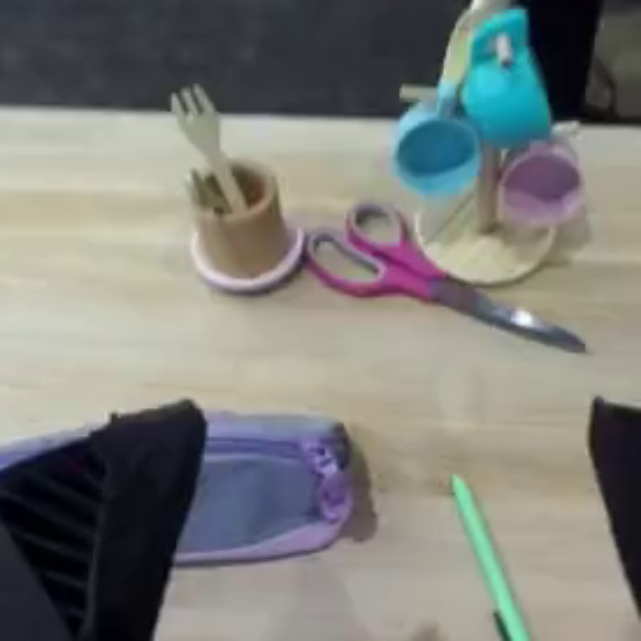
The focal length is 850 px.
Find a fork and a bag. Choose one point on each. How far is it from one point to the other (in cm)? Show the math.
Fork: at (203, 138), depth: about 55.2 cm
Bag: at (275, 488), depth: about 45.4 cm
Offset across the image: about 22.2 cm
Depth offset = 55.2 - 45.4 = 9.8 cm
Total distance = sqrt(offset across the image^2 + depth offset^2) = sqrt(22.2^2 + 9.8^2) = 24.3 cm
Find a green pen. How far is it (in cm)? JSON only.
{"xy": [507, 614], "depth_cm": 47.1}
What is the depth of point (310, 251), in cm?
60.4
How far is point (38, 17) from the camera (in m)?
2.118
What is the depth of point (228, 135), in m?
0.677
